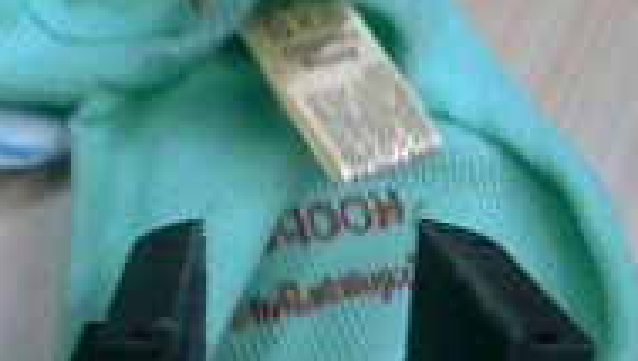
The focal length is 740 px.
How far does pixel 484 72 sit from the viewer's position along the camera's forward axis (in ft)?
0.65

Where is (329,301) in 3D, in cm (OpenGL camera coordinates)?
(0.2, -2.7, -16.1)

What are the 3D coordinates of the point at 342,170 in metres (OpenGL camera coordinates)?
(0.004, 0.002, -0.129)

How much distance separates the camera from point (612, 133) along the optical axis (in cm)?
20.6

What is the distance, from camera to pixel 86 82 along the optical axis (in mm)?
159

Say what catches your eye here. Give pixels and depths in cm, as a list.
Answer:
- garment (524, 187): 18.6 cm
- tan label (339, 86): 14.0 cm

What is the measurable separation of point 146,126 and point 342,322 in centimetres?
5.9

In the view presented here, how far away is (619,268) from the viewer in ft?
0.58

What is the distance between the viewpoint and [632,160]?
7.99 inches

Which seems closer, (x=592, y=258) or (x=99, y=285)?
(x=99, y=285)

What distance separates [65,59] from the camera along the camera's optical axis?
0.530 ft

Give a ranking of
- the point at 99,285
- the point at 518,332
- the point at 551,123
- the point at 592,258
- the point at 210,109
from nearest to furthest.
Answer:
the point at 518,332, the point at 99,285, the point at 210,109, the point at 592,258, the point at 551,123

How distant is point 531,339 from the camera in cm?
7.5

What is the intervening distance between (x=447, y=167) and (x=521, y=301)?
101 mm

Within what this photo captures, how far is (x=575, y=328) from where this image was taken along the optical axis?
77 mm

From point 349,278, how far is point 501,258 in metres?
0.07

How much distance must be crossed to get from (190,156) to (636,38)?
14.5cm

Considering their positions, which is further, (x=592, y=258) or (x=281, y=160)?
(x=592, y=258)
